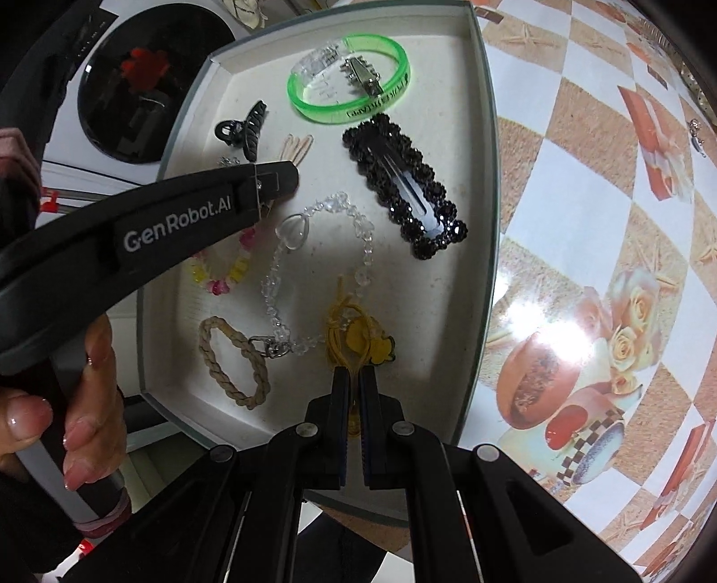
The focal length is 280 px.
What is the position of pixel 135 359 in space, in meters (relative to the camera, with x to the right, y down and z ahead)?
(-0.556, 0.137, 0.539)

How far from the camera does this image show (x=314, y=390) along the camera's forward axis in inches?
5.63

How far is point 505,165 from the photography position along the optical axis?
11.1cm

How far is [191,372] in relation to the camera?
0.180m

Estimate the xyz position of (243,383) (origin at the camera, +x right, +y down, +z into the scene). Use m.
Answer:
(-0.068, 0.049, 0.160)

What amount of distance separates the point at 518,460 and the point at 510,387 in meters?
0.044

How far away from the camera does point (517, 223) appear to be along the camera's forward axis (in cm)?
11.1

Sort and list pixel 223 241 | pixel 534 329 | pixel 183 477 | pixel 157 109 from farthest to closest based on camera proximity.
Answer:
1. pixel 157 109
2. pixel 223 241
3. pixel 534 329
4. pixel 183 477

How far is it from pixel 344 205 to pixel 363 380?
0.086 meters

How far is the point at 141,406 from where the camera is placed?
1.761 feet

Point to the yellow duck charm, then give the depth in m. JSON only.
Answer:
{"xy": [363, 341], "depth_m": 0.128}

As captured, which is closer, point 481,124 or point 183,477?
point 183,477

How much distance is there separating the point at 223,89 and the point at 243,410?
26.6 centimetres

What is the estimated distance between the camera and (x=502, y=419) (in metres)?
0.114

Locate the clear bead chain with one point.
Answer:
(314,251)

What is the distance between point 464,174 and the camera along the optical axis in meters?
0.115

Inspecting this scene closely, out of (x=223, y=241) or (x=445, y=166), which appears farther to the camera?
(x=223, y=241)

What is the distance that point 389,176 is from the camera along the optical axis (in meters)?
0.120

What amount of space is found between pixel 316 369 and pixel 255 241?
0.081 metres
